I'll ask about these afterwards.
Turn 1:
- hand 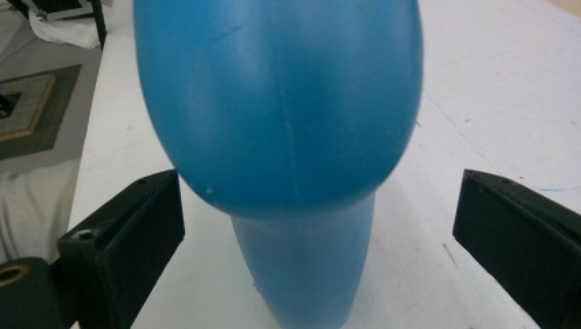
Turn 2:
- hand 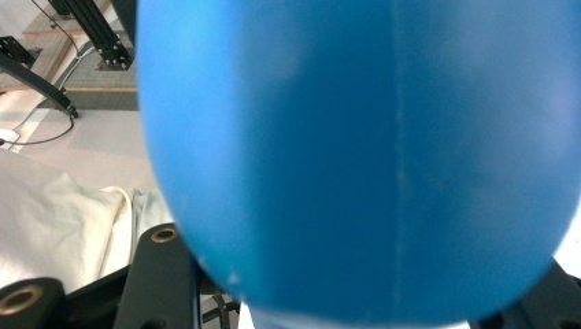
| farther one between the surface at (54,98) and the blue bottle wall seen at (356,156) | The surface at (54,98). |
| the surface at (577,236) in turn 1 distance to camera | 6.1 centimetres. |
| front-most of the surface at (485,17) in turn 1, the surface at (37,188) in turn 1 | The surface at (485,17) in turn 1. |
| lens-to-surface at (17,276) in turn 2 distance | 29.7 centimetres. |
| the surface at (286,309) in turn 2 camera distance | 6.2 centimetres. |
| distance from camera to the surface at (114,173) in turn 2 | 116.3 centimetres. |
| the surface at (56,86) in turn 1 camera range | 145.1 centimetres. |
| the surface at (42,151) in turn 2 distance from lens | 126.9 centimetres. |
